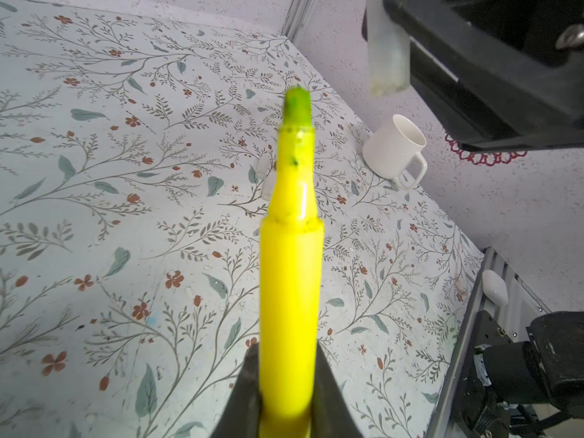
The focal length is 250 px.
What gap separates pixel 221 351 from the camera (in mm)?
222

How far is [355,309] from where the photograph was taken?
31.3cm

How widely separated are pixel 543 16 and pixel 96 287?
1.007 ft

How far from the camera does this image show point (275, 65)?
55.3cm

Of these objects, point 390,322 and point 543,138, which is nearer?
point 543,138

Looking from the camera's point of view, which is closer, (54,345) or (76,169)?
(54,345)

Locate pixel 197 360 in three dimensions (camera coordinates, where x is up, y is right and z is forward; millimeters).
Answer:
(-114, -82, 211)

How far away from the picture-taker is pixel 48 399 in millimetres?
162

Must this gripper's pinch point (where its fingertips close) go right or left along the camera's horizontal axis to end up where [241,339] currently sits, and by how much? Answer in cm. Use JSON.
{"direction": "left", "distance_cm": 4.6}

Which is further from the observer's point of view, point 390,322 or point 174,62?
point 174,62

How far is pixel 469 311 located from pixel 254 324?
380 millimetres

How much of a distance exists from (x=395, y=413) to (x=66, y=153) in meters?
0.430

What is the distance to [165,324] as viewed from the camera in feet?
0.701

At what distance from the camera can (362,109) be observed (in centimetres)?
65.6

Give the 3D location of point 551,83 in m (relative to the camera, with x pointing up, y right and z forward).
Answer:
(0.042, 0.087, 0.083)

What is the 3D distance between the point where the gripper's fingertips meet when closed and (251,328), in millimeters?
163

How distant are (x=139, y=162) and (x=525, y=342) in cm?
51.2

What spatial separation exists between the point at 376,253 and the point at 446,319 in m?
0.140

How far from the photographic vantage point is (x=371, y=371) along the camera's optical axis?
28.0 cm

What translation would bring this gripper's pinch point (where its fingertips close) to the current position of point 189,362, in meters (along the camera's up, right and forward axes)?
(-0.064, -0.085, 0.113)

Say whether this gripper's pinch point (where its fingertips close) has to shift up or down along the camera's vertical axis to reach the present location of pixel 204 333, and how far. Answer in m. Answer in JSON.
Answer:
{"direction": "down", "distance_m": 0.048}

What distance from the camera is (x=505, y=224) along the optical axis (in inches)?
21.14

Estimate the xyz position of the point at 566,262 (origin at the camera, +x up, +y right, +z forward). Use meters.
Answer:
(-0.080, 0.540, 0.494)

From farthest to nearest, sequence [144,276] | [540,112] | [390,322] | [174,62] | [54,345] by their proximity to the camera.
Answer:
[174,62] → [390,322] → [144,276] → [54,345] → [540,112]

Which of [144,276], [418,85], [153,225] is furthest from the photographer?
[153,225]

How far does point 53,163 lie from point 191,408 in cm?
25.1

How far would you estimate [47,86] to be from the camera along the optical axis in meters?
0.275
